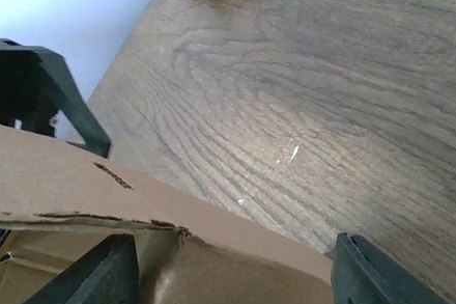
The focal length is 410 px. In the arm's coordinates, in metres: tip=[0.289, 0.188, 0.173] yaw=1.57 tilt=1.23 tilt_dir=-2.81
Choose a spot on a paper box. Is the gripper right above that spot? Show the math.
Paper box: pixel (232, 291)
Spot straight below the gripper: (235, 258)
Gap right in the image ≈ -0.006 m
Gap up in the image ≈ -0.005 m
Image right, in the arm's axes = (cos(yaw), sin(yaw)) = (cos(1.57), sin(1.57)) = (0.001, 1.000)
Image up, in the arm's axes = (-sin(yaw), cos(yaw)) = (-1.000, 0.001)
Move = gap right * image right + gap up * image up = -0.006 * (0.001, 1.000) + (-0.005) * (-1.000, 0.001) = (0.005, -0.006) m
New position = tip + move = (0.289, 0.188) + (0.005, -0.006) = (0.294, 0.182) m
Distance to move = sqrt(0.005^2 + (-0.006)^2) = 0.008 m
Lined up (within 0.02 m)? 0.008 < 0.02, so yes
